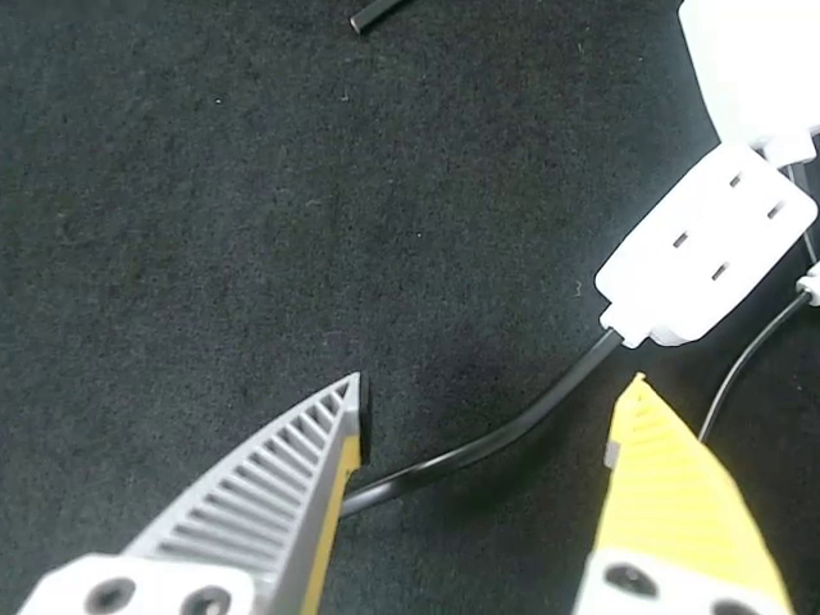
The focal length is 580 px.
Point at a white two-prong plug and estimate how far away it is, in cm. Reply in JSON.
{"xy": [698, 253], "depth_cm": 14.6}
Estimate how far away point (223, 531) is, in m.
0.085
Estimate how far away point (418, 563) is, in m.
0.153
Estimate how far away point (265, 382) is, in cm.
16.4
